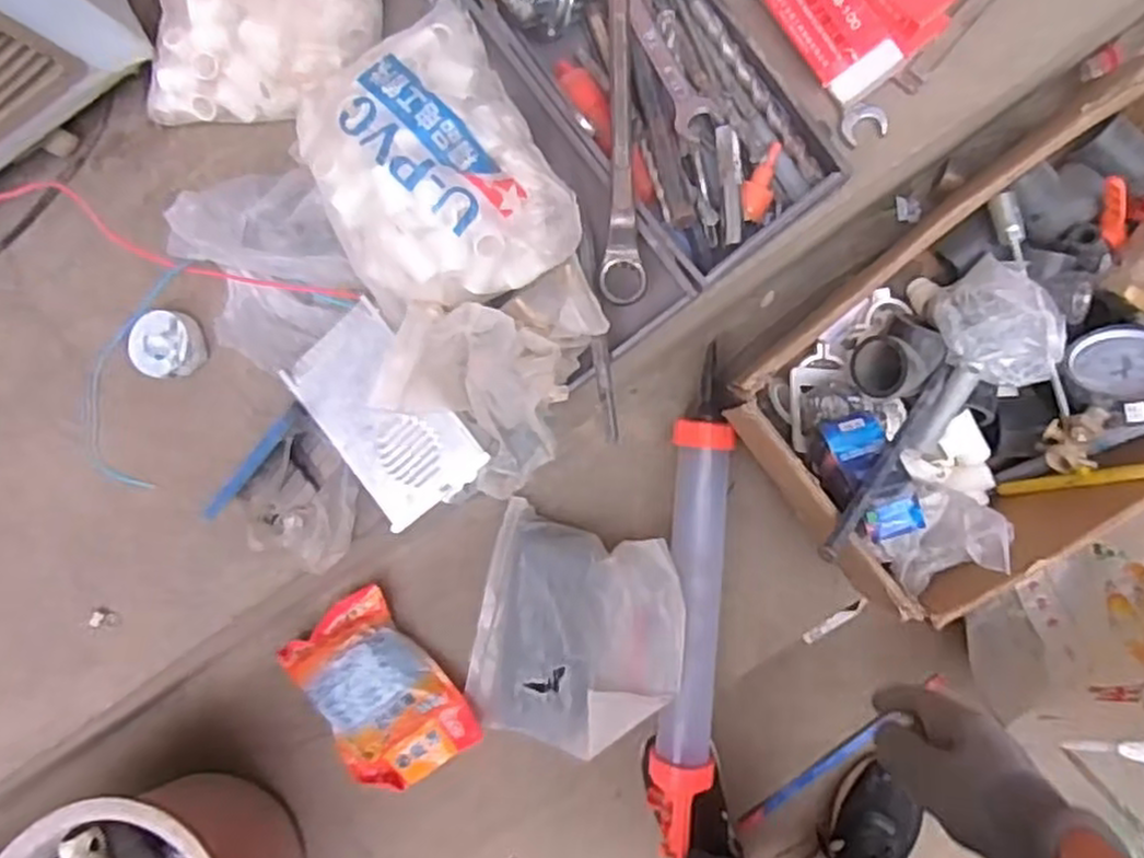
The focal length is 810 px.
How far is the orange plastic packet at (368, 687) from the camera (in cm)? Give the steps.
Opposite edges: (326, 610), (437, 771)
Physical size ≈ 20.8 cm
Size in pixels = √((437 − 326)² + (771 − 610)²) = 196 px
Distance = focal length × physical size / size in pixels = 810 × 20.8 / 196 = 86.0 cm
